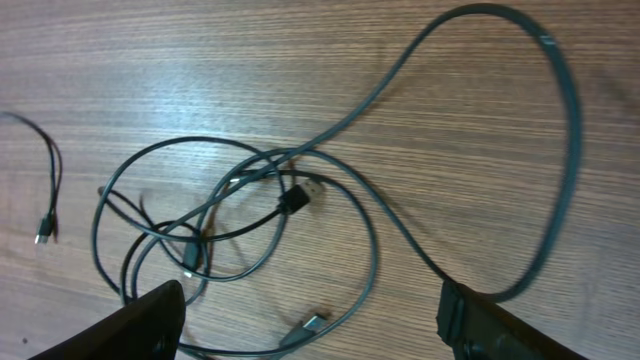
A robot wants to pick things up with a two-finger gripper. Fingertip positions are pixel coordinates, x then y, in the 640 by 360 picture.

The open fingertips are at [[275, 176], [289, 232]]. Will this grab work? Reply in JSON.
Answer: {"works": true}

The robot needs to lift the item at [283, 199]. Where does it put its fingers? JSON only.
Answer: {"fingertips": [[272, 184], [307, 224]]}

